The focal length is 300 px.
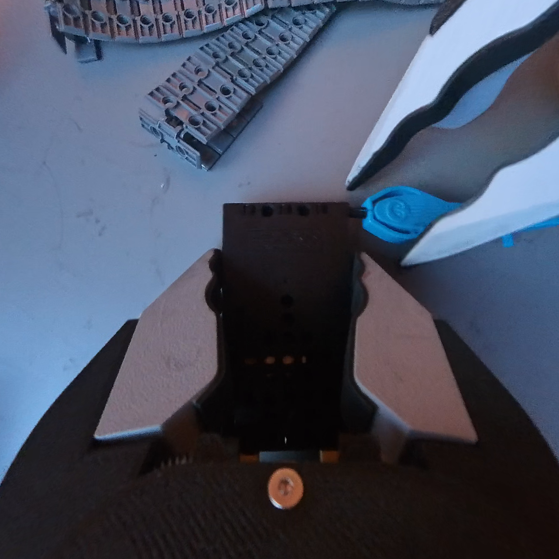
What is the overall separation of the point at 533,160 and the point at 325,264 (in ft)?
0.263

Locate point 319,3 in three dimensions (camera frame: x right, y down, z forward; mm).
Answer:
(22, -150, 161)

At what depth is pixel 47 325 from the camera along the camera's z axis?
0.153 m

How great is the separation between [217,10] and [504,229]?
0.178 meters

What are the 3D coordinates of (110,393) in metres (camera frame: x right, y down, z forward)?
(-0.039, 0.026, 0.070)

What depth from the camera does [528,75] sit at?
16.3cm

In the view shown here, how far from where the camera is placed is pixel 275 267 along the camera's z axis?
0.436 feet

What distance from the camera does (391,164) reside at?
159 mm

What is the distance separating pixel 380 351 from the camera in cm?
7.9

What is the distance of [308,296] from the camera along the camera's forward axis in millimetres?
133

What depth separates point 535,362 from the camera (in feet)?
0.479

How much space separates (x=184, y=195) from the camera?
0.526 feet

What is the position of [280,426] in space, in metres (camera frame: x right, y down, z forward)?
(0.001, 0.062, 0.126)

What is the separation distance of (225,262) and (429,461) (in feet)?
0.334

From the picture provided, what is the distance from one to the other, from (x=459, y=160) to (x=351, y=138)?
0.060 metres

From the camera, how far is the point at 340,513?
0.153 feet

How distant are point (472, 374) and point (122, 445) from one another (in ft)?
0.266

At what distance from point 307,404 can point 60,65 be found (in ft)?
0.728
